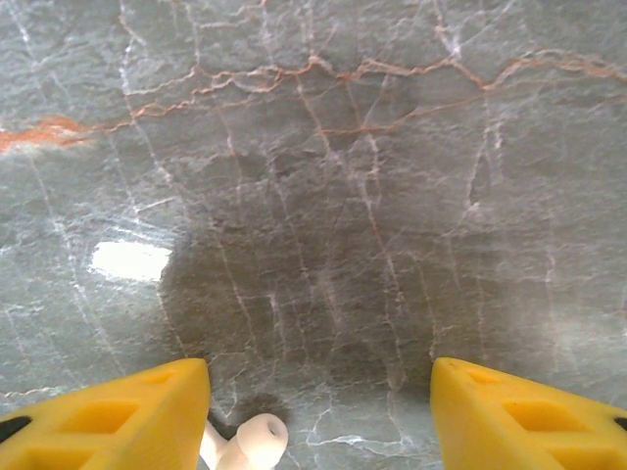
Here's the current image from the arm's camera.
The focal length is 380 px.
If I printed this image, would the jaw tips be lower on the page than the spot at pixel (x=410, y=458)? No
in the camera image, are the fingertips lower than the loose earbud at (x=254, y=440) No
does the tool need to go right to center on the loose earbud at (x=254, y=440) No
